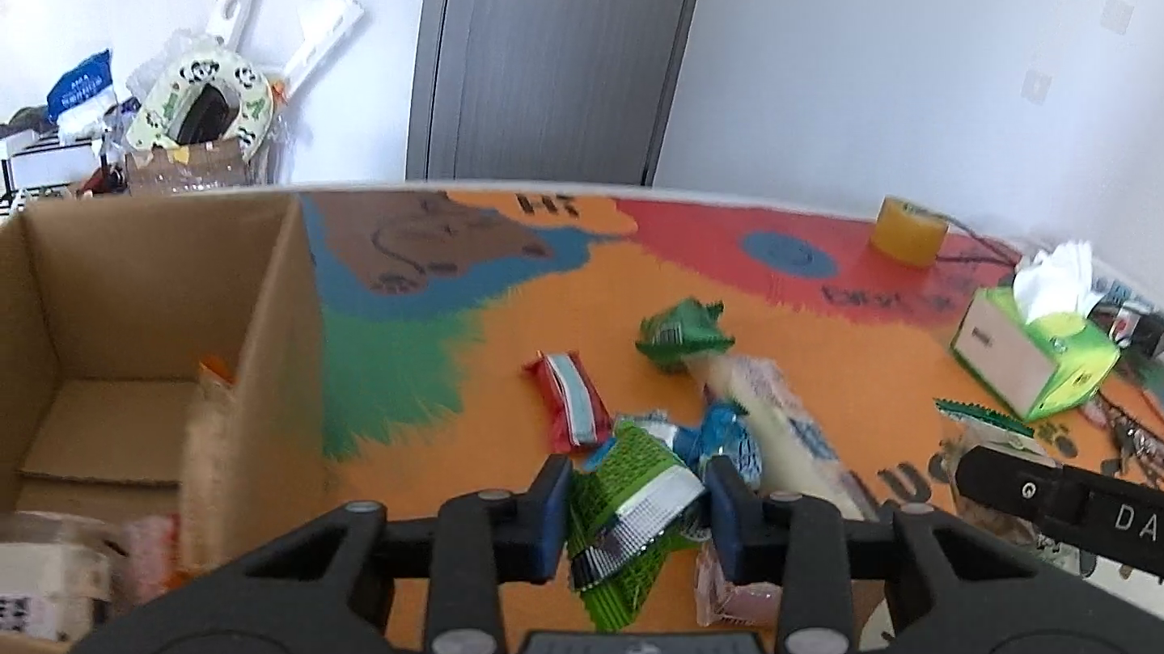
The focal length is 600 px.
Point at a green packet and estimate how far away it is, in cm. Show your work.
Location: (680, 331)
Edge pixels: (640, 351), (717, 319)
Apparent span = sqrt((717 - 640)^2 + (351 - 319)^2) = 83 px
Physical span: about 4.7 cm
Depth = focal length * physical span / apparent span = 600 * 4.7 / 83 = 34.0 cm
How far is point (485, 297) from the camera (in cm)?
36.7
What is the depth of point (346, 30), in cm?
139.9
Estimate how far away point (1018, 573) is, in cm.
7.1
